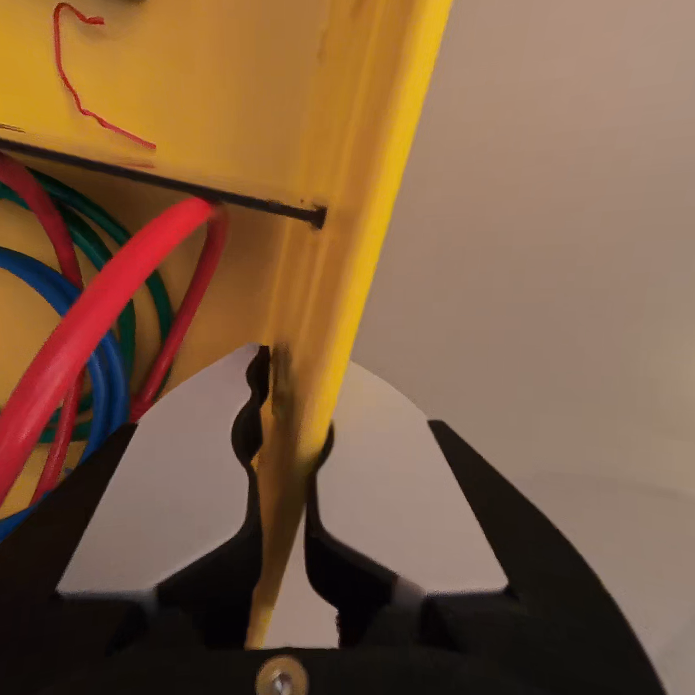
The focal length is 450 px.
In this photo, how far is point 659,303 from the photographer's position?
199 mm

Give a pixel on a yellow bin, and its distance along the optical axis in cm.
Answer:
(390, 130), 7.8 cm

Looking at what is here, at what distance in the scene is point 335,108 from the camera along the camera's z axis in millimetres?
116

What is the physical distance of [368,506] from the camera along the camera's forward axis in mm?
76

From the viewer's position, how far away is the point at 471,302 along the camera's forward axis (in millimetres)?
191

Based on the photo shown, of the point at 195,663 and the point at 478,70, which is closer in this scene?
the point at 195,663

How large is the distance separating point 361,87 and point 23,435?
9.0cm

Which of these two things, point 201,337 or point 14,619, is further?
point 201,337

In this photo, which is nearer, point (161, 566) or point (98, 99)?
point (161, 566)

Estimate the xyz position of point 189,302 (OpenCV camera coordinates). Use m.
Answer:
(-0.059, -0.016, 0.159)

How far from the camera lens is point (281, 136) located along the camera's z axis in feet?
0.520

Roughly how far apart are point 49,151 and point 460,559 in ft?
0.359

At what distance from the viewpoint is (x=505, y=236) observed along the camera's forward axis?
183 millimetres

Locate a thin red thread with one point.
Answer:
(72, 90)

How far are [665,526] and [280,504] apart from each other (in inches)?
9.02

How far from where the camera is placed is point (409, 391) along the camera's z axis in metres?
0.202

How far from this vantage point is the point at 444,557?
0.069m

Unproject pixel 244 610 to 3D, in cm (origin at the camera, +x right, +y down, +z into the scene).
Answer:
(-2.7, 6.8, 10.8)

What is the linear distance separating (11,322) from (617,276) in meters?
0.245
